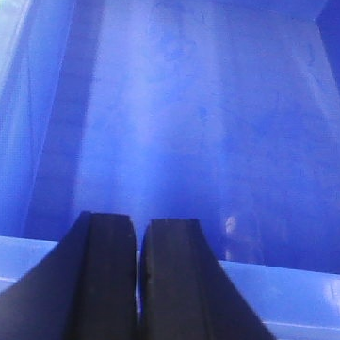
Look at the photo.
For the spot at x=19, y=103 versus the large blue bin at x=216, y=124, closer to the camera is the spot at x=19, y=103.
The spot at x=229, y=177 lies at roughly 423 mm from the camera.
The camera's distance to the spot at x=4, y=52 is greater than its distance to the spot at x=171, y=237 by 107 mm.
